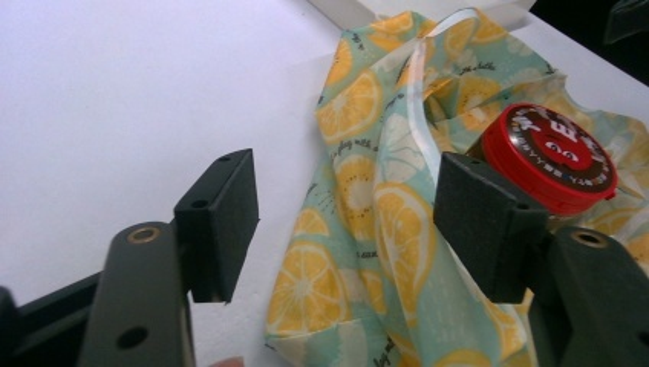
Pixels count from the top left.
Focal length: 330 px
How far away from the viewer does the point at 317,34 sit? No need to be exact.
Roughly 317 mm.
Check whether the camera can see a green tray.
No.
